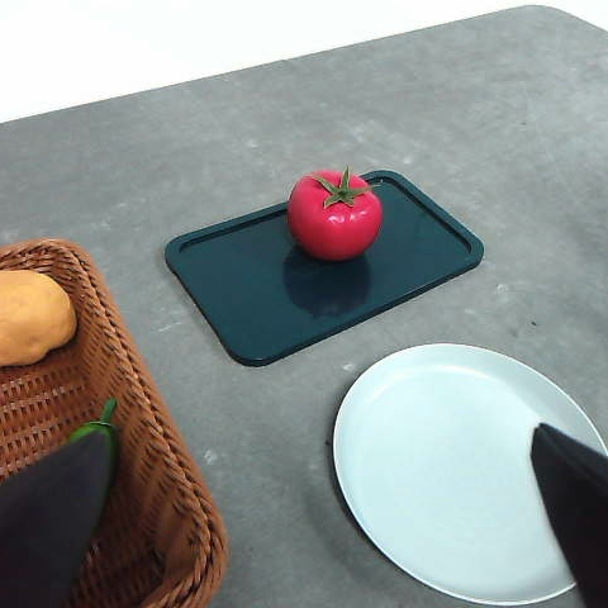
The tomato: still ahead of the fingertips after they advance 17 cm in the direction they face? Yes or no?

Yes

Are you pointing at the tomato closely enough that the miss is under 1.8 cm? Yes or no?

No

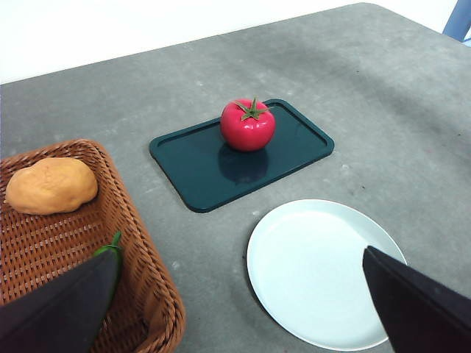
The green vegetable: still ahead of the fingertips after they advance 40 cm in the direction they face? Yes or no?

No

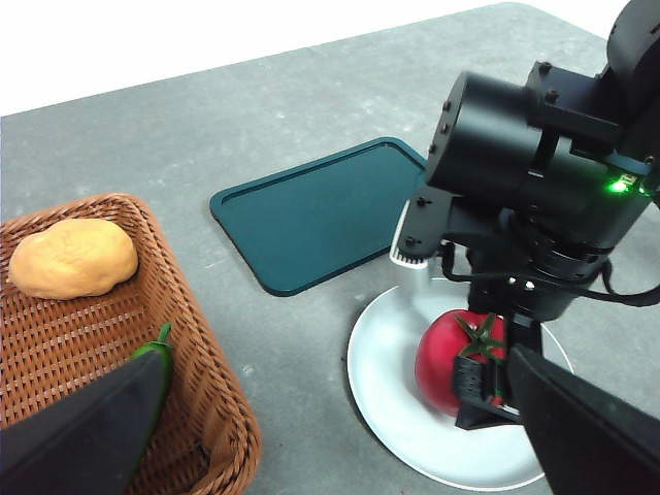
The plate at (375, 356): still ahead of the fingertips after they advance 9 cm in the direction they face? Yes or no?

Yes

